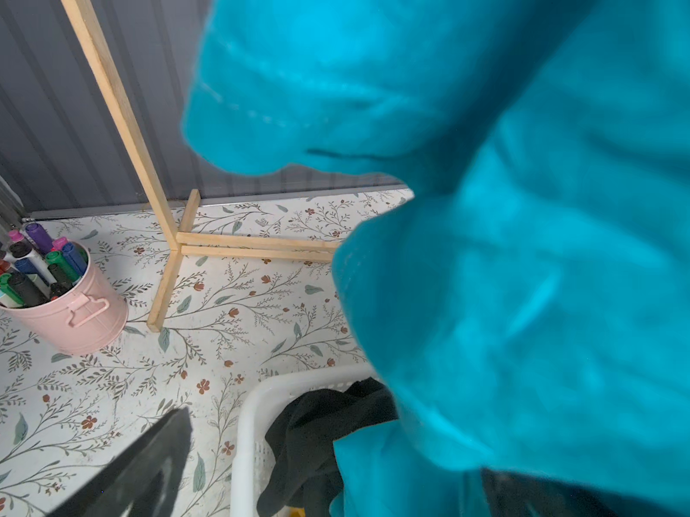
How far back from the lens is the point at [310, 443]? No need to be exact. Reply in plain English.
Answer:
Seen from the camera, the point at [310, 443] lies at a depth of 24 centimeters.
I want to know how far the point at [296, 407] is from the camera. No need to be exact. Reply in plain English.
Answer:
Seen from the camera, the point at [296, 407] lies at a depth of 29 centimeters.
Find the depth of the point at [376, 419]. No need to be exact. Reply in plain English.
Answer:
The camera sees the point at [376, 419] at a depth of 26 centimeters.
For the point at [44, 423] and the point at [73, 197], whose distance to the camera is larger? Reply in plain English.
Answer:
Of the point at [44, 423] and the point at [73, 197], the one sitting further away is the point at [73, 197].
